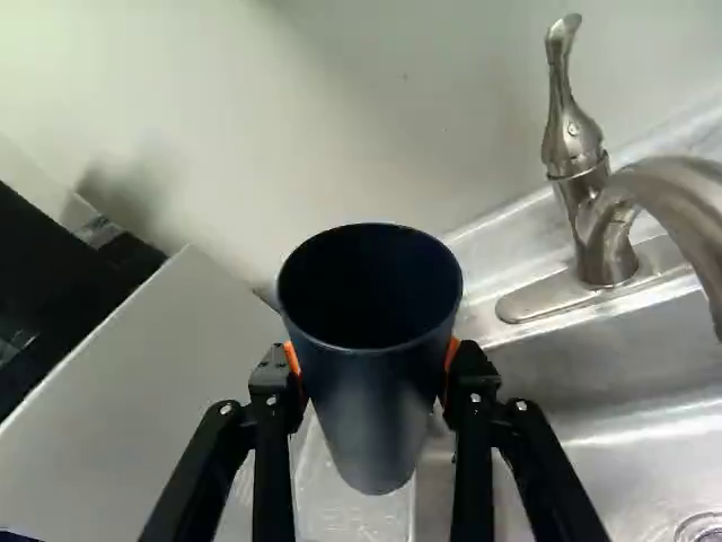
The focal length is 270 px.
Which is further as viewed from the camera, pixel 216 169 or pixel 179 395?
pixel 216 169

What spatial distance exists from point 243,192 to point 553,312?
18.56 inches

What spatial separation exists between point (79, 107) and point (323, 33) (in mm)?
377

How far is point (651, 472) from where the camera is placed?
32.6 centimetres

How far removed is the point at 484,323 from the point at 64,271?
0.533 meters

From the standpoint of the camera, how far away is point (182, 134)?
38.2 centimetres

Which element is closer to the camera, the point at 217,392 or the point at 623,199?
the point at 623,199

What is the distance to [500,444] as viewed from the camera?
0.113 meters

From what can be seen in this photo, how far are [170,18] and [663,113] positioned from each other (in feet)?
1.884

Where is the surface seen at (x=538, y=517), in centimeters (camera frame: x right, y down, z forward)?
(5.8, 8.2, 9.2)

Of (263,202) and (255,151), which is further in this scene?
(263,202)

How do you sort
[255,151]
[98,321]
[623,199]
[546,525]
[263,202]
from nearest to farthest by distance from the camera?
[546,525] → [623,199] → [98,321] → [255,151] → [263,202]

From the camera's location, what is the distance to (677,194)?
120mm

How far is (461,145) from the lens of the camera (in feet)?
1.132

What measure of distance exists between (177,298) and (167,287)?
0.020 metres

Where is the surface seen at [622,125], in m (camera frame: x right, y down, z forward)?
(0.295, -0.182, 0.309)

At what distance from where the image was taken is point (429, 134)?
34.2cm

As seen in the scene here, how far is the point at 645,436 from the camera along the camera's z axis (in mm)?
346

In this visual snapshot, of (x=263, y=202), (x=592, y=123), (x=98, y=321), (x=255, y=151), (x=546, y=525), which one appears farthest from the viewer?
(x=263, y=202)

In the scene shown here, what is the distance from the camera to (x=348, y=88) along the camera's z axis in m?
0.321

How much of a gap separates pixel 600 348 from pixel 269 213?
1.642 ft

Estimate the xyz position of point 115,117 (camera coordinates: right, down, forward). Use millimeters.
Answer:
(-367, -234, 377)

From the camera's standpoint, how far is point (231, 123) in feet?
1.194
